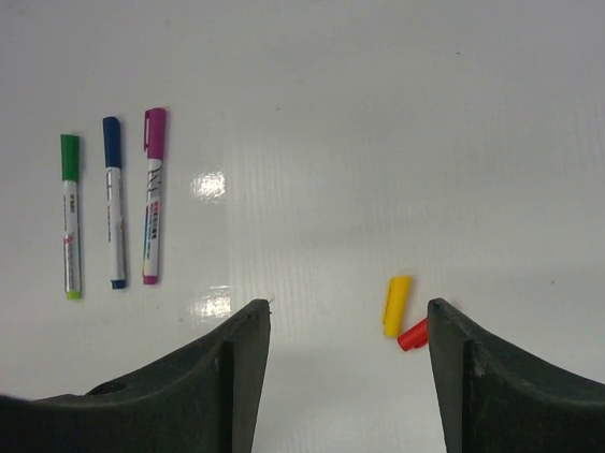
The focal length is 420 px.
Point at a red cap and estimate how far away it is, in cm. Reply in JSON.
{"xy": [414, 338], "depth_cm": 27.6}
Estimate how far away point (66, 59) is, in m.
0.36
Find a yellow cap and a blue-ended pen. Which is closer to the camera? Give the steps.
Yellow cap: at (400, 285), depth ~ 28.0 cm
Blue-ended pen: at (111, 123), depth ~ 34.2 cm
Compare the depths: 28.0 < 34.2
Answer: yellow cap
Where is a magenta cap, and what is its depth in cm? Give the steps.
Location: (156, 117)
Endpoints: (152, 157), (156, 107)
Size in the image = sqrt((156 - 152)**2 + (157 - 107)**2) = 50 px
True size ~ 4.0 cm
Depth = focal length * true size / size in the image = 420 * 4.0 / 50 = 33.6 cm
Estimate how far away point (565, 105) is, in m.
0.26
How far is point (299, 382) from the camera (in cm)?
30.3
